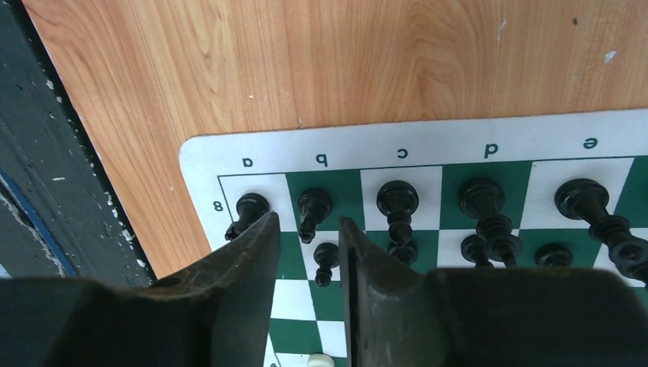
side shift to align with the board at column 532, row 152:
9.6 cm to the right.
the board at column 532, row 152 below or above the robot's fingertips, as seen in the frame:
Above.
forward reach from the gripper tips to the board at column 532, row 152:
1.7 cm.
